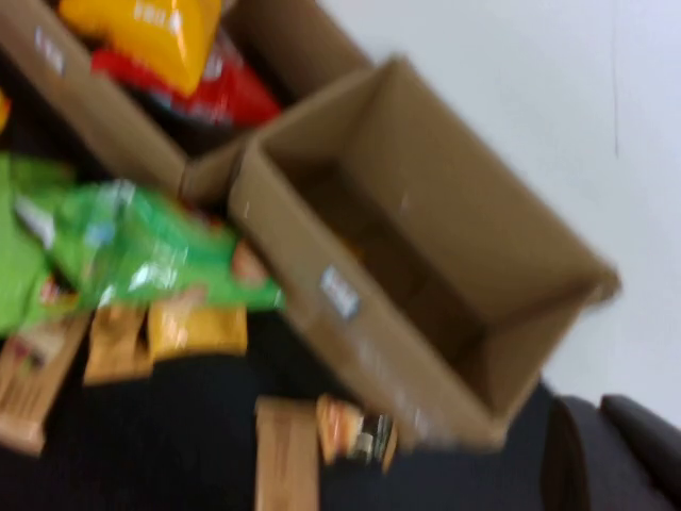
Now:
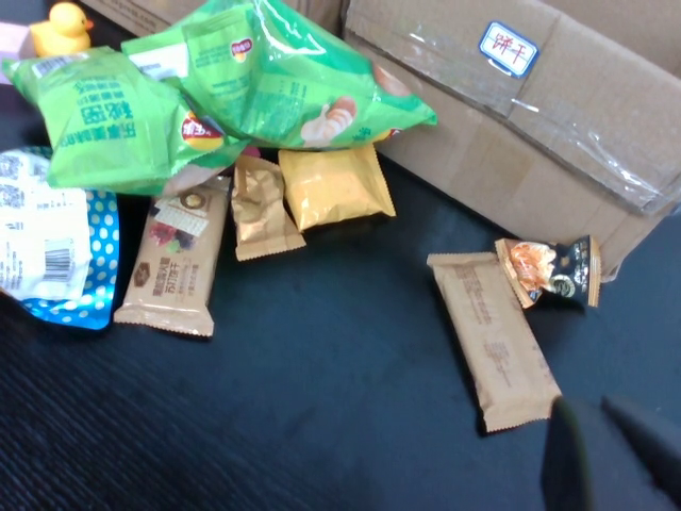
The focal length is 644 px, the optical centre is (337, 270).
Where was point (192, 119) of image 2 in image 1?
[50, 283]
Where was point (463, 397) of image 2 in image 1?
out of view
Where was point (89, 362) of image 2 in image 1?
out of view
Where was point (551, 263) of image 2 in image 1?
[356, 435]
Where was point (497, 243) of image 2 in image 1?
[320, 400]
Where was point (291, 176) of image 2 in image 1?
[153, 310]
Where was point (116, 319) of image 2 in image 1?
out of view
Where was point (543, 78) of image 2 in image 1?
[364, 317]
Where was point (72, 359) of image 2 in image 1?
out of view
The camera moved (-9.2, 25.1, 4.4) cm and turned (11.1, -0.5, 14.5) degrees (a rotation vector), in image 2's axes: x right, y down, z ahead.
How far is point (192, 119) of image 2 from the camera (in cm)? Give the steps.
Match in image 1: (50, 283)
Lens distortion: small
Corrected for the turn = (50, 283) rotated by (-11.1, 0.5, -14.5) degrees = (76, 482)
Disparity in y = 482 − 119 = 363 px
Pixels from centre = 482 − 270 = 212 px
Depth = (focal length × move down − pixels from centre × move ahead) / disparity = (644 × 25.1 − 212 × 4.4) / 363 = (16164.4 − 932.8) / 363 = 15231.6 / 363 = 42.0 cm
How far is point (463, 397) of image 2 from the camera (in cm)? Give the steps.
Match in image 1: out of view, so can't triangulate
Depth by eye ≈ 44.5 cm
